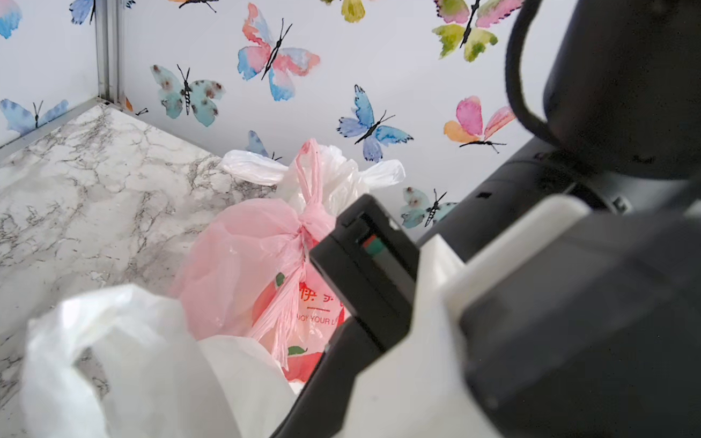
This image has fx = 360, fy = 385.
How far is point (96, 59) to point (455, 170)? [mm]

about 713 mm

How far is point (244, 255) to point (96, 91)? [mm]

about 559 mm

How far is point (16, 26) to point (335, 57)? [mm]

about 477 mm

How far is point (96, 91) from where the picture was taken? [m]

about 0.67 m

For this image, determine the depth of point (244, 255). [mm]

about 373 mm

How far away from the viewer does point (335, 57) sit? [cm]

about 67 cm

